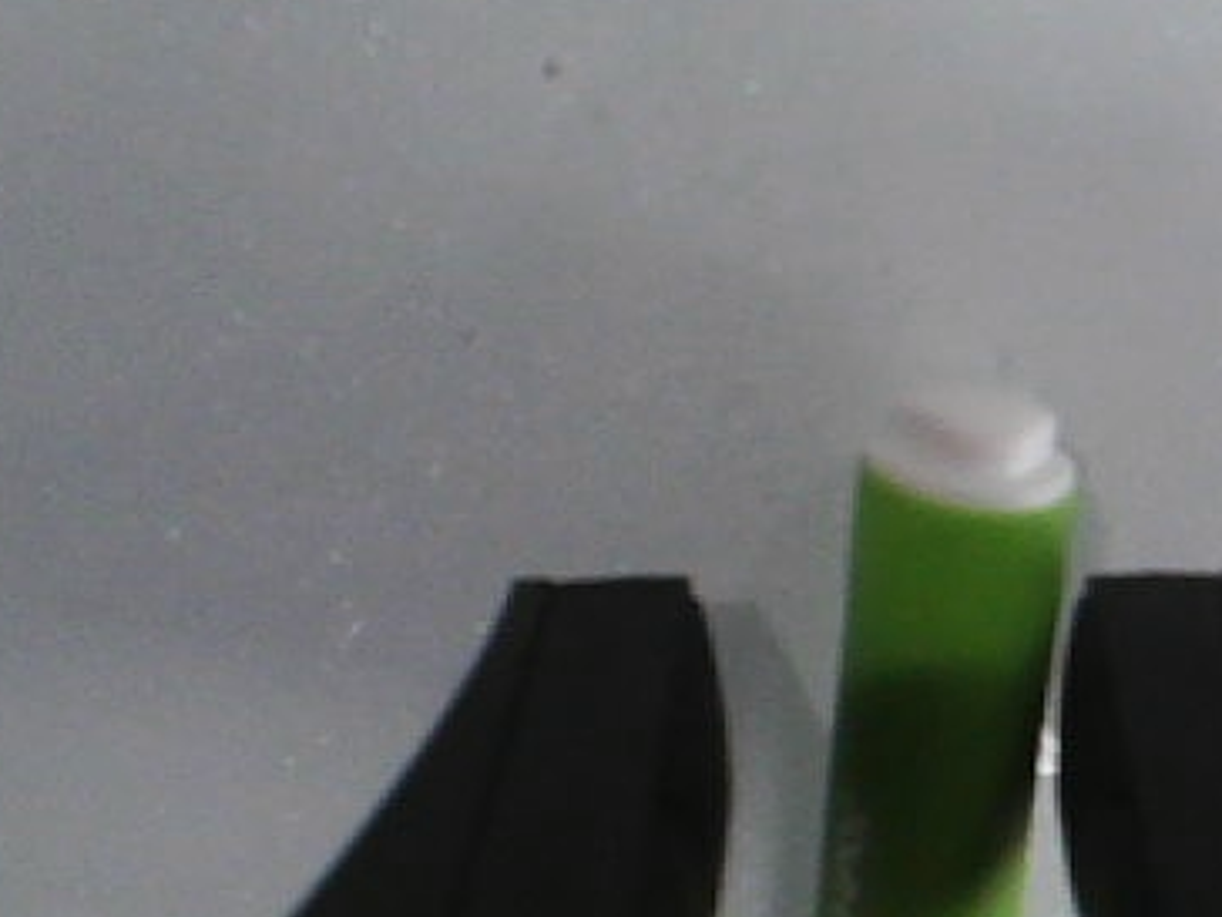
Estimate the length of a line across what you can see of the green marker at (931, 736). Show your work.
Physical size ≈ 1.4 cm
Edge pixels: (837, 724), (1036, 750)
Apparent size = sqrt((1036 - 837)^2 + (750 - 724)^2) = 201 px
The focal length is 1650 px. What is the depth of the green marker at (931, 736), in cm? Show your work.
Depth = focal length * physical size / apparent size = 1650 * 1.4 / 201 = 11.5 cm
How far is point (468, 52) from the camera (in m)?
0.121
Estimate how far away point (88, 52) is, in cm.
12.1
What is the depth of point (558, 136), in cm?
12.3
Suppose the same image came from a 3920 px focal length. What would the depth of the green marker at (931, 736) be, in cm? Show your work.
Depth = focal length * physical size / apparent size = 3920 * 1.4 / 201 = 27.3 cm
